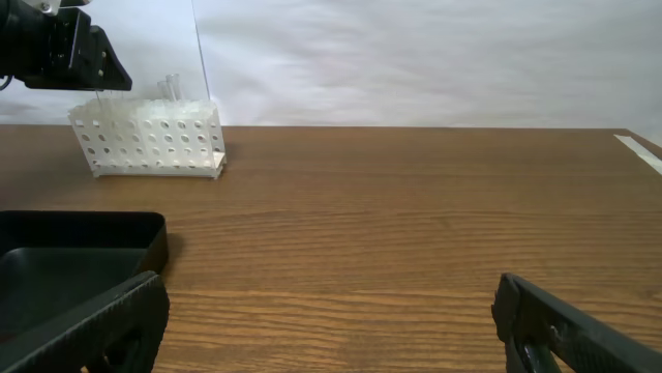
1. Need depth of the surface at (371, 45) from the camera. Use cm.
55.4 cm
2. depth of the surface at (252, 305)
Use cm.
29.7 cm
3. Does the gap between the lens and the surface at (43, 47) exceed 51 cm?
nope
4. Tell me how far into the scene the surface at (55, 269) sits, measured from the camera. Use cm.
32.5 cm
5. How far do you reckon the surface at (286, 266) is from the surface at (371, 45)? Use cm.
39.8 cm
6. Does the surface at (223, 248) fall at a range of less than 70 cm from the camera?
yep
